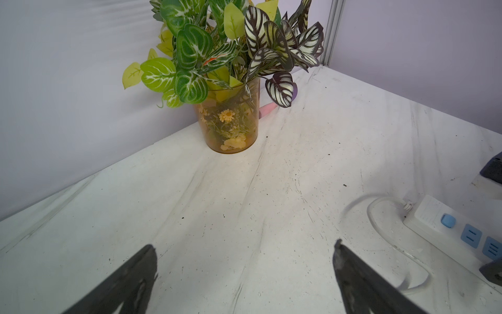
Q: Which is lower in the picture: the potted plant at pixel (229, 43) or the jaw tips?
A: the jaw tips
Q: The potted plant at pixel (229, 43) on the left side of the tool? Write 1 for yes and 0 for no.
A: 1
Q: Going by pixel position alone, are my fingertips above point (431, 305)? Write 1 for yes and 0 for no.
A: 1
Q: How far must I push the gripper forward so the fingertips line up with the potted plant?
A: 20.6 centimetres
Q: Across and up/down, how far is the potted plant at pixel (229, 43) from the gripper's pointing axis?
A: left by 2.3 centimetres; up by 10.6 centimetres
